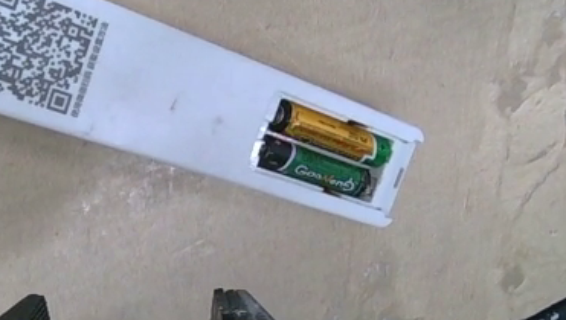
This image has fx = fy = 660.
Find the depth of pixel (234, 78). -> That's 18.3 centimetres.
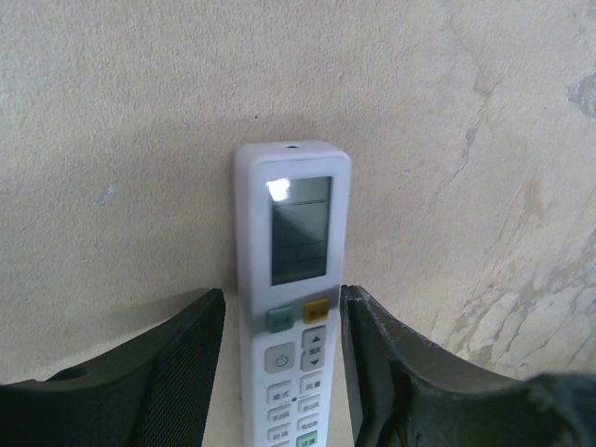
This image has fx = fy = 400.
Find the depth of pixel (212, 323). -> That's 12.3 centimetres.
